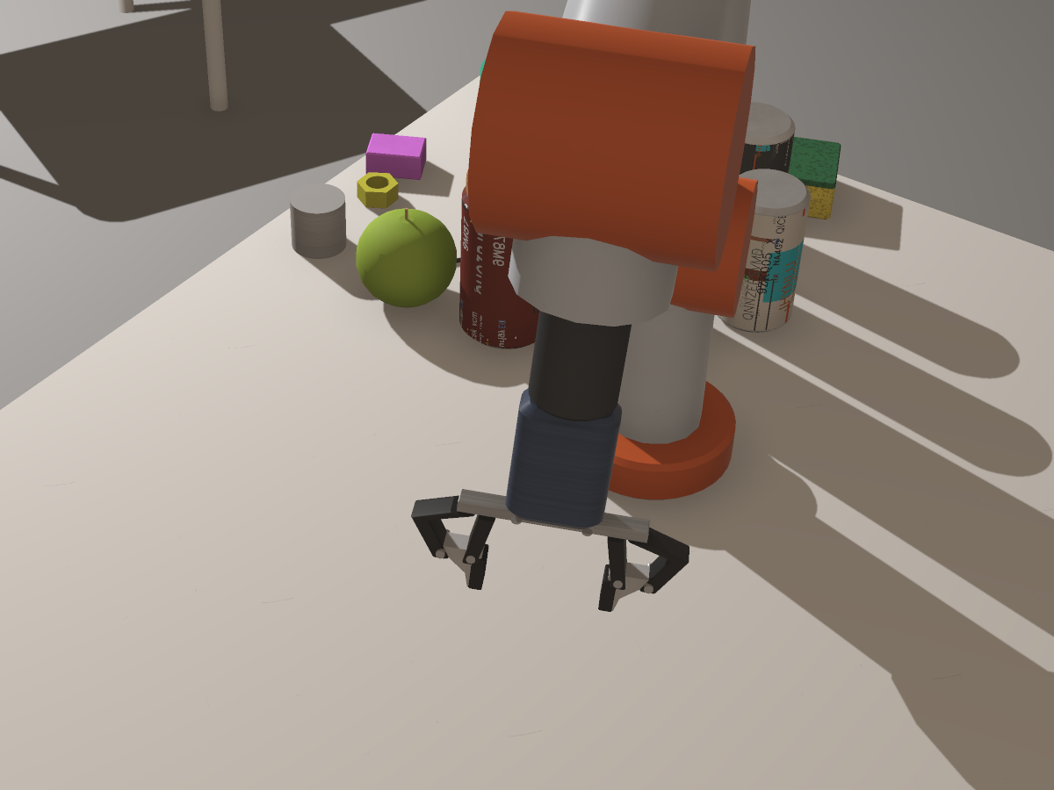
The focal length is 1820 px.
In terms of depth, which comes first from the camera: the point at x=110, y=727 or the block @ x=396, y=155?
the point at x=110, y=727
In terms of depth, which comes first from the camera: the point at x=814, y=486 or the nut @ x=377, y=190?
the point at x=814, y=486
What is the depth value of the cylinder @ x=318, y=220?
5.0 feet
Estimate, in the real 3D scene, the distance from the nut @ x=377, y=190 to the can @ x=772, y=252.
1.2 feet
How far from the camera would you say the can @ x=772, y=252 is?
4.7 feet
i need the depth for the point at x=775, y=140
4.9 feet
